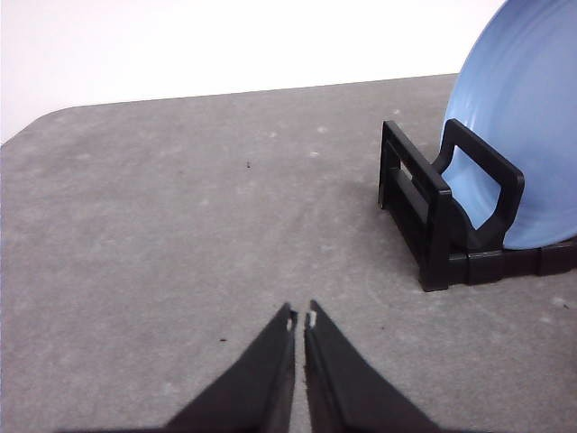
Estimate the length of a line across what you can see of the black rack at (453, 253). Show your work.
True span ≈ 11.7 cm
Edge pixels: (464, 126), (486, 282)
Span in the image = √((486 - 464)² + (282 - 126)²) = 158 px
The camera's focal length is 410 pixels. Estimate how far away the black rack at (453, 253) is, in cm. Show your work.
Depth = focal length · true span / span in the image = 410 · 11.7 / 158 = 30.4 cm
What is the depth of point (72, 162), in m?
0.500
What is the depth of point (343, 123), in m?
0.546
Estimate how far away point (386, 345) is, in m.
0.245
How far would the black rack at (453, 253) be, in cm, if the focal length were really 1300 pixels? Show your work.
Depth = focal length · true span / span in the image = 1300 · 11.7 / 158 = 96.3 cm
